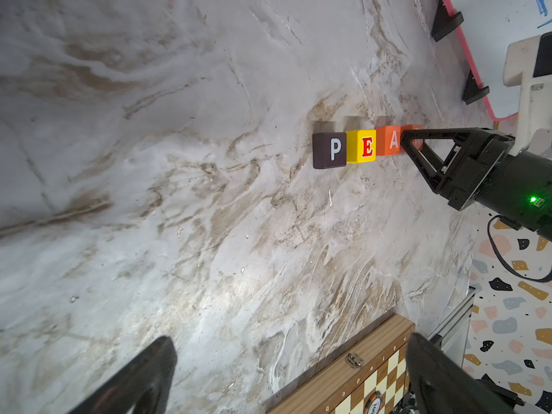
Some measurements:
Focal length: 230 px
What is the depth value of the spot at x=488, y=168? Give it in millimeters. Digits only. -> 193
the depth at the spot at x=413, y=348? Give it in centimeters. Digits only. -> 8
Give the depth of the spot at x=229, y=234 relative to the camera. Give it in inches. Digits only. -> 7
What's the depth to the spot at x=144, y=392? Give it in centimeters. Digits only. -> 8
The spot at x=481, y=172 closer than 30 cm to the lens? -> yep
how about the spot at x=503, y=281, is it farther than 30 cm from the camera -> yep
